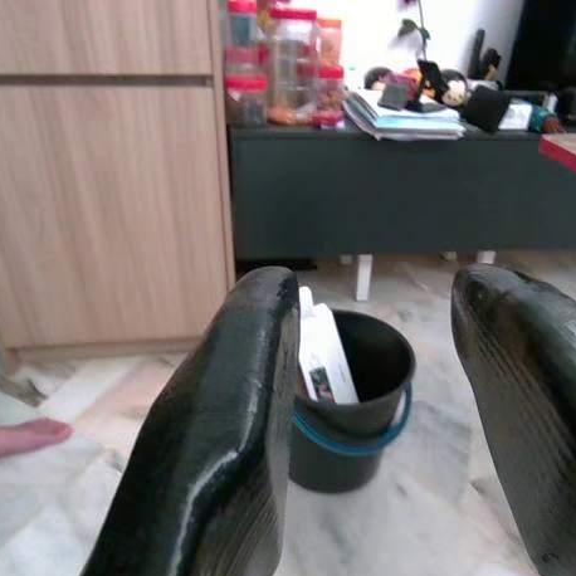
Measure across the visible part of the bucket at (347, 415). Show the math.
Actual size ≈ 35.6 cm
Edges: (314, 490), (389, 325)
Size in pixels = √((389 - 314)² + (490 - 325)²) = 181 px
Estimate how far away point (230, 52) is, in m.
1.183
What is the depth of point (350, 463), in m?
0.943
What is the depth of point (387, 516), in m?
0.970
